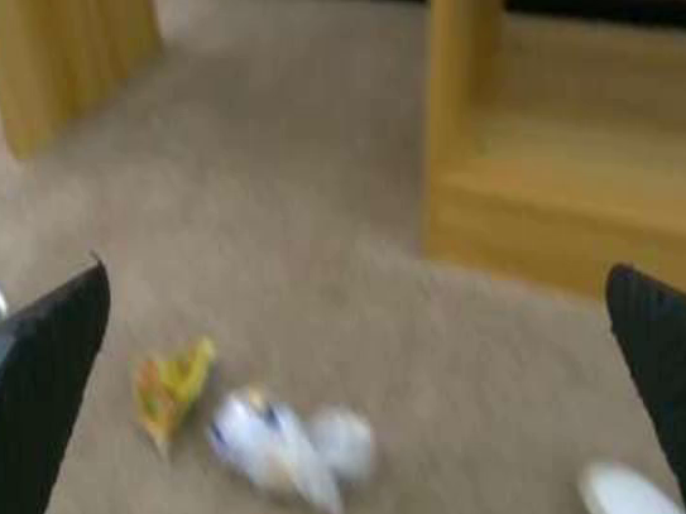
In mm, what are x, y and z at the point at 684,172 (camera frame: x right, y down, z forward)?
(337, -63, 626)

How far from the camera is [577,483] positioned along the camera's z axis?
505mm

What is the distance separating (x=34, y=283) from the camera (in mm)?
716

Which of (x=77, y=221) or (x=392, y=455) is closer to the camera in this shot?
(x=392, y=455)

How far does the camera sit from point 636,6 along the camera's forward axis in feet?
3.51

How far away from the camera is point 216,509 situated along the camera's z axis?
0.51m

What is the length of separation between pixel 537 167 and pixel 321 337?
0.850 feet

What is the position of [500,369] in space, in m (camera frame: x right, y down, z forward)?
(0.149, 0.080, 0.588)

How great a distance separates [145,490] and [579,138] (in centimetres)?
51.9

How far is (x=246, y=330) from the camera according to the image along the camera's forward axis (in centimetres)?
64.4

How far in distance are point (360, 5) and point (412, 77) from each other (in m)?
0.27

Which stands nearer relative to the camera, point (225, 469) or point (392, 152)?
point (225, 469)

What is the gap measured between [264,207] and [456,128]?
0.846ft

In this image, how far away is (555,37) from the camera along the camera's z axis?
857 millimetres

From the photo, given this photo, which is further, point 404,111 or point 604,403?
point 404,111

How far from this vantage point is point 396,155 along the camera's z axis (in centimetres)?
85.0

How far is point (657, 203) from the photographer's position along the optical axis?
0.59 m

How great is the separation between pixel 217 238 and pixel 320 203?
0.13 m

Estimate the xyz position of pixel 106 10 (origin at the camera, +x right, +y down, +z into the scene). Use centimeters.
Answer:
(-40.1, -31.3, 102.8)

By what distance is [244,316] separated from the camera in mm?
658

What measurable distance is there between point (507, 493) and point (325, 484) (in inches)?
5.97
